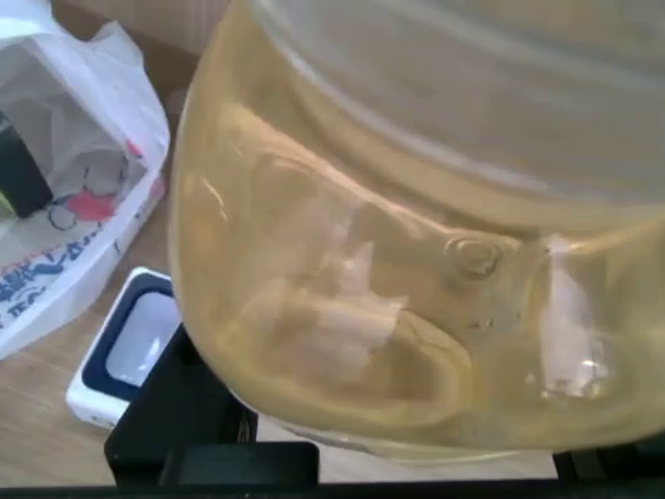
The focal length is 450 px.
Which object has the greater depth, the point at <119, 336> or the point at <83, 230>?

point at <83, 230>

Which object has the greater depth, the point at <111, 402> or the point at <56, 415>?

point at <56, 415>

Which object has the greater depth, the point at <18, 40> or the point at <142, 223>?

point at <142, 223>

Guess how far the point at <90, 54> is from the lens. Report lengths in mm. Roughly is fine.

339

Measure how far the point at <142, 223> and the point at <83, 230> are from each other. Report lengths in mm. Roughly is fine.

60

